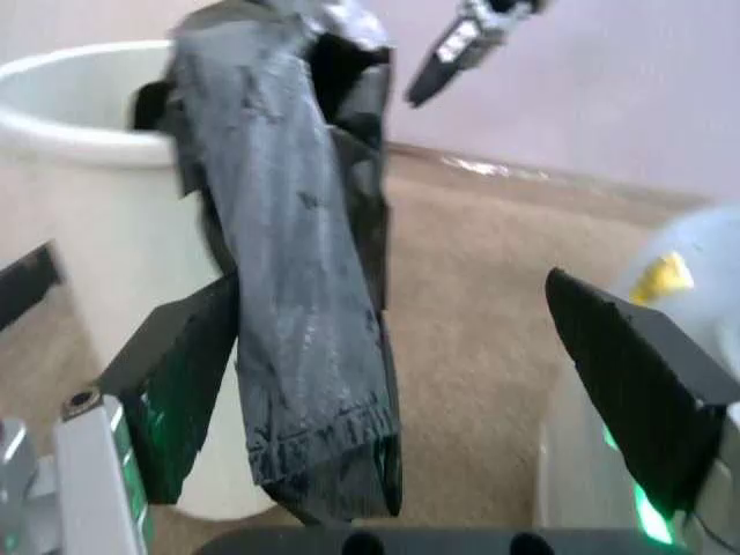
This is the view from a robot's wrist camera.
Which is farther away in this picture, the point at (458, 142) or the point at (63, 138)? The point at (458, 142).
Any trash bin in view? Yes.
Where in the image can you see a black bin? I don't see any black bin in this image.
